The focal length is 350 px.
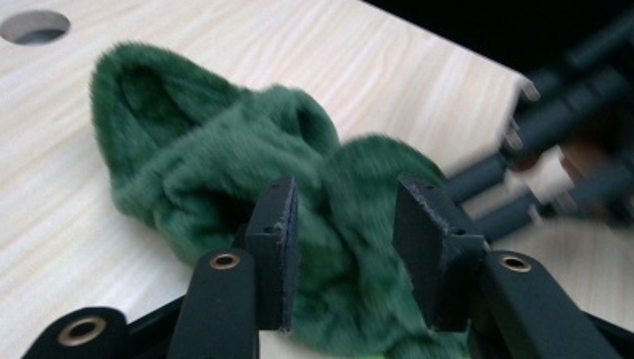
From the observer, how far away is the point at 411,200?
3.61 inches

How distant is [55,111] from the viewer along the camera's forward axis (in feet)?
0.802

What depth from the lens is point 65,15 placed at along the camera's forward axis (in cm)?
30.5

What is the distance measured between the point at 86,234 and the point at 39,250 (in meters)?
0.023

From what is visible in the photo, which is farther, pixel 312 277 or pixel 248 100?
pixel 248 100

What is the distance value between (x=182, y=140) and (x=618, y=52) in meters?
0.190

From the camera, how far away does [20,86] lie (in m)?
0.252

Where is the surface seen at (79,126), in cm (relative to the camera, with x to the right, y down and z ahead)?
(-16.4, -3.7, 24.1)

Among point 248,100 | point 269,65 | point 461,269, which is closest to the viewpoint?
point 461,269

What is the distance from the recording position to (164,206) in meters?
0.171

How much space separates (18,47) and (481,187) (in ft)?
1.136

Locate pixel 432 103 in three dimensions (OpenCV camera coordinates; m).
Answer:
(0.104, -0.068, 0.316)

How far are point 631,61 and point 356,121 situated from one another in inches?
7.02

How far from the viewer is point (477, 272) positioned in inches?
2.84

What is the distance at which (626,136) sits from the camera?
0.140 metres

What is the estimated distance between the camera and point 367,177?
16.0 cm

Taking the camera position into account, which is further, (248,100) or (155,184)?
(248,100)

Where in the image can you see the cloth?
(209, 152)
